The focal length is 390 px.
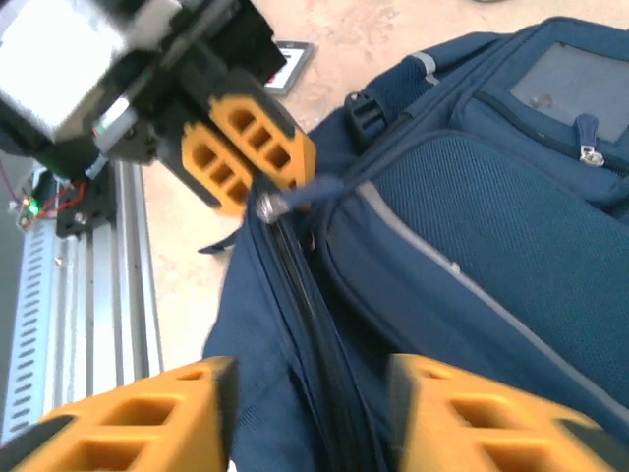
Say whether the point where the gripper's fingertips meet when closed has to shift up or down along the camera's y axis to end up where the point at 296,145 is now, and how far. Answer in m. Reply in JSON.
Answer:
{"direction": "up", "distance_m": 0.075}

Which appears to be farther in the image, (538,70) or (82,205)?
(82,205)

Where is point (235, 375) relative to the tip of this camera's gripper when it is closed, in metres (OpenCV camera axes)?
(-0.021, -0.001, 0.001)

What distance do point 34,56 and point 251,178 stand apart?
84 millimetres

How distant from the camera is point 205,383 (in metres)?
0.075

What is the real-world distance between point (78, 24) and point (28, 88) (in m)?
0.025

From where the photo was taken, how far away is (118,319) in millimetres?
367

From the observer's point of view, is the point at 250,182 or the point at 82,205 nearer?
the point at 250,182

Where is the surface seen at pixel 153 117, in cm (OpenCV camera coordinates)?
(-7.1, -5.1, 16.6)

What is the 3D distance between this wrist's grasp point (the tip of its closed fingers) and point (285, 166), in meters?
0.103

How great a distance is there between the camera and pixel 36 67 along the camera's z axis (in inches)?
4.43

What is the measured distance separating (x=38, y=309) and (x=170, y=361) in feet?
0.595

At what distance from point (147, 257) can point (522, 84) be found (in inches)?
14.74

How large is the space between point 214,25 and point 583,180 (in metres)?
0.230

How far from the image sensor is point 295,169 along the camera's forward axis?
0.563 feet

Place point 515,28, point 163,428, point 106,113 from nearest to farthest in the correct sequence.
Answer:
1. point 163,428
2. point 106,113
3. point 515,28

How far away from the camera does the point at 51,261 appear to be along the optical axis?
1.395 ft

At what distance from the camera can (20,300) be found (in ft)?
1.351

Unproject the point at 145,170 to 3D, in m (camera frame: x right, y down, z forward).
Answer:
(-0.203, -0.077, 0.456)

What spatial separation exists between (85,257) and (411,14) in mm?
472

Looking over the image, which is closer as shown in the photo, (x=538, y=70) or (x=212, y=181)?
(x=212, y=181)

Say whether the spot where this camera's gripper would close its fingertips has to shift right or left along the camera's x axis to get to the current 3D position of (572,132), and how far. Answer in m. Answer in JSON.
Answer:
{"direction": "right", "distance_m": 0.174}

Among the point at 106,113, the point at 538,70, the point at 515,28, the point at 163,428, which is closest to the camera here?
the point at 163,428

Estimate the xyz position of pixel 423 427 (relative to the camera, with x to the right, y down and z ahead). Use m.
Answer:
(0.020, 0.035, 0.070)

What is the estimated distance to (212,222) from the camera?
15.42 inches

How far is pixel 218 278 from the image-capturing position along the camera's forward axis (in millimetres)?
358

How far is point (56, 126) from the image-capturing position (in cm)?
12.3
